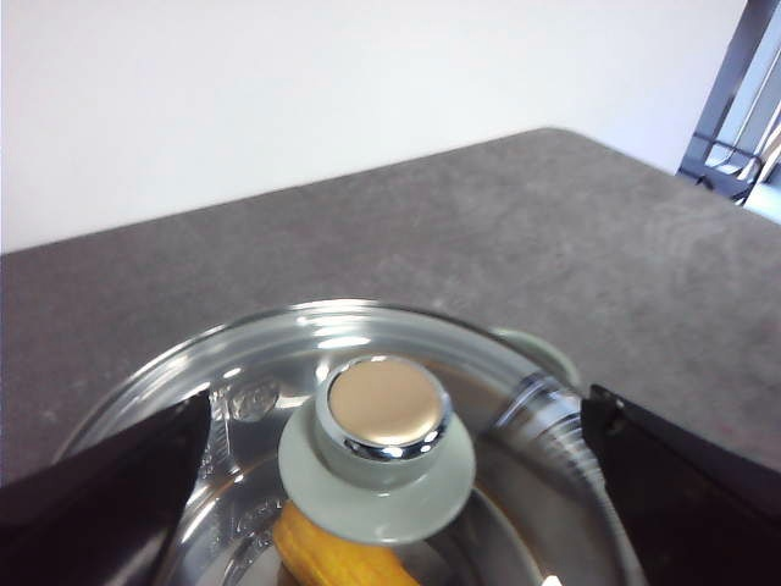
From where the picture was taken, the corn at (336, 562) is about 24 cm away.
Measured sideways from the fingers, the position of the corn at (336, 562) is 3 cm to the left.
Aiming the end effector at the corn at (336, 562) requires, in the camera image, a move down.
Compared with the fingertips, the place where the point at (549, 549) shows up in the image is lower.
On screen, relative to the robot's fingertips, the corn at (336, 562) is lower.
